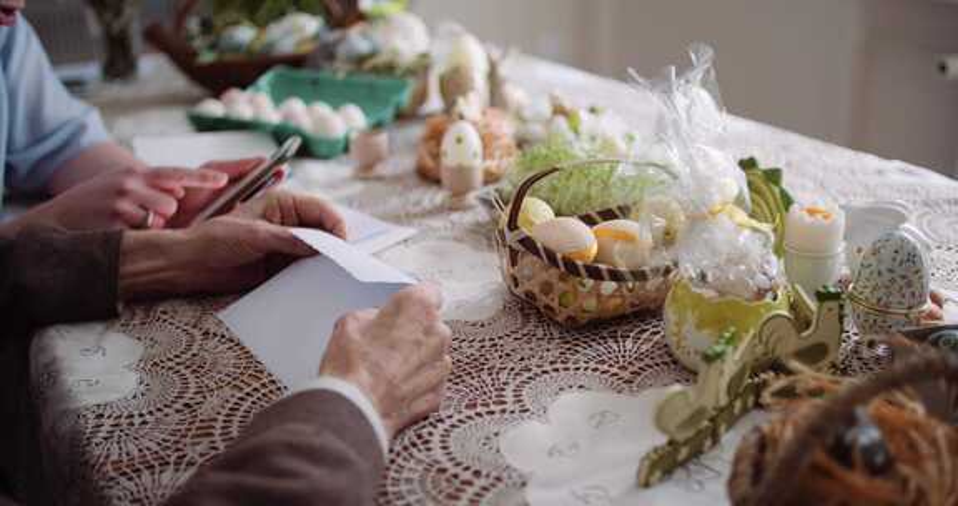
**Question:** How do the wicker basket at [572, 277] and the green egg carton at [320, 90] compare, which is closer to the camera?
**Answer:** the wicker basket

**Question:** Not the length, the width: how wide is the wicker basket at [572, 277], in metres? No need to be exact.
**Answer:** 0.14 m

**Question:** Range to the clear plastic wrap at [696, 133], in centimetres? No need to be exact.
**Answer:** 105 cm

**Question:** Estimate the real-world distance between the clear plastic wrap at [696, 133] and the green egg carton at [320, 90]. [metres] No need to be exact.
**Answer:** 0.78 m

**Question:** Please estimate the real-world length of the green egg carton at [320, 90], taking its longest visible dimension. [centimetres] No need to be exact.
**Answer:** 28 cm

